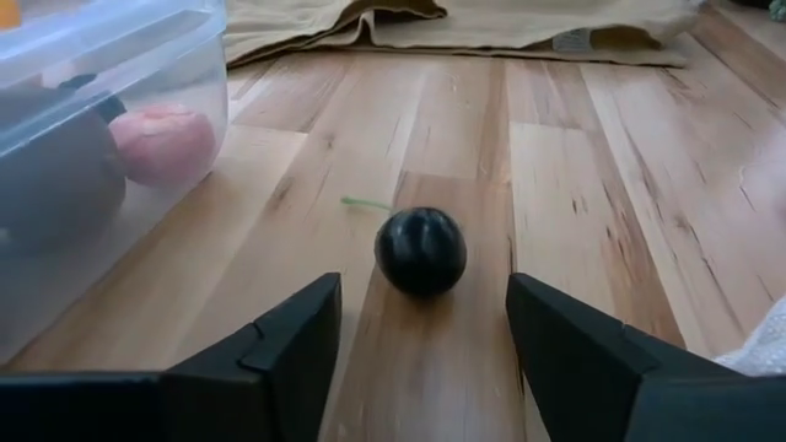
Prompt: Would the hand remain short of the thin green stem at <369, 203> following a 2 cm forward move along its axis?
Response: yep

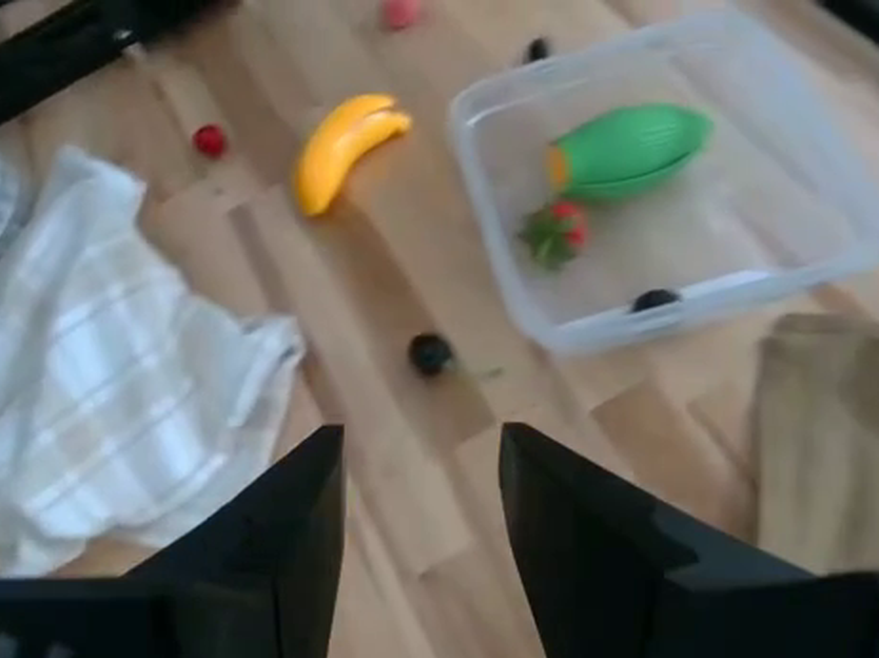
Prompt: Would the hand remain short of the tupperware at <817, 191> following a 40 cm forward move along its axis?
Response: nope

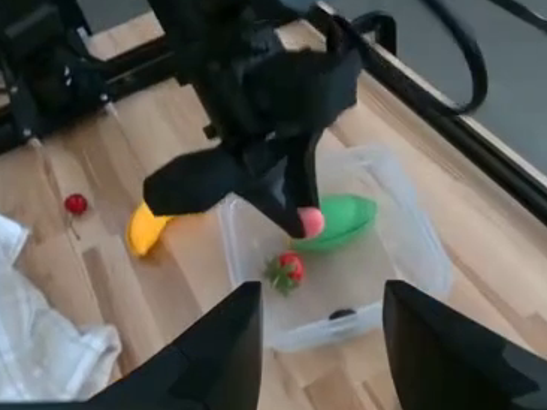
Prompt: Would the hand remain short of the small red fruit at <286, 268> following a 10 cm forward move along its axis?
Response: yep

